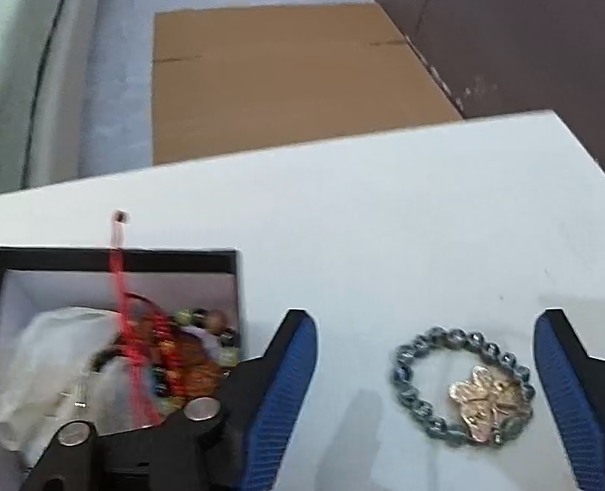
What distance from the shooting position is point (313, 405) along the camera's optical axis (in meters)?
0.190

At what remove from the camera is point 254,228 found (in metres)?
0.237

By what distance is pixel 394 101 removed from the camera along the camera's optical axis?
979 millimetres

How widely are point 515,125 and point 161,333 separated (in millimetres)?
274

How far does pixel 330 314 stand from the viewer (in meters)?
0.215

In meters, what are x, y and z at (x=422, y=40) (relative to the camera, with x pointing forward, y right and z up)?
(1.055, 0.286, 0.515)

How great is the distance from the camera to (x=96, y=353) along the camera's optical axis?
15.8cm

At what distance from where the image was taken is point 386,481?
0.566 feet

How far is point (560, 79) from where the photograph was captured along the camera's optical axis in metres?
0.666

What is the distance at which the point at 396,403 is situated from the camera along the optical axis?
192mm

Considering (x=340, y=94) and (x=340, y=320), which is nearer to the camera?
(x=340, y=320)

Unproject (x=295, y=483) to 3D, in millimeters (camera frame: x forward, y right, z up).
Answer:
(171, -8, -95)

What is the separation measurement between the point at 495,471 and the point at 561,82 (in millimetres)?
715

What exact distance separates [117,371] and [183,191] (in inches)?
4.49

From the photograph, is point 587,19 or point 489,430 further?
point 587,19

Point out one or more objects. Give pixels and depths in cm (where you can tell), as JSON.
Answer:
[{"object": "black open jewelry box", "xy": [111, 352], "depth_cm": 16.2}, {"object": "white table", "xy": [419, 202], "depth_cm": 25.5}, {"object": "bracelet", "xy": [462, 386]}]

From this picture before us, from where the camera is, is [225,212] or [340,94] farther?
[340,94]

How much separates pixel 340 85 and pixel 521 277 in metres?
0.855
